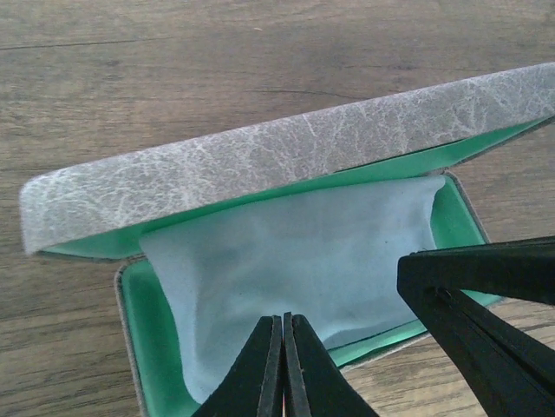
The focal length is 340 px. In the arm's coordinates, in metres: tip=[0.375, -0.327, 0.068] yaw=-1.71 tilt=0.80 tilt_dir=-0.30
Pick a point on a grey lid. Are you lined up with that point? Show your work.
Grey lid: pixel (83, 200)
Where the gripper would land if lowered straight down: (262, 335)
Gap right in the image ≈ -0.046 m
Gap up in the image ≈ 0.028 m
Image right, in the arm's axes = (cos(yaw), sin(yaw)) = (cos(-1.71), sin(-1.71)) = (-0.139, -0.990)
Image up, in the arm's axes = (-sin(yaw), cos(yaw)) = (0.990, -0.139)
Move = gap right × image right + gap up × image up = -0.046 × (-0.139, -0.990) + 0.028 × (0.990, -0.139) = (0.034, 0.042) m
Goal = tip + move = (0.375, -0.327) + (0.034, 0.042) = (0.409, -0.285) m
Length of the move = √(0.034² + 0.042²) = 0.054 m
Lined up (within 0.02 m)? 0.054 ≥ 0.02, so no
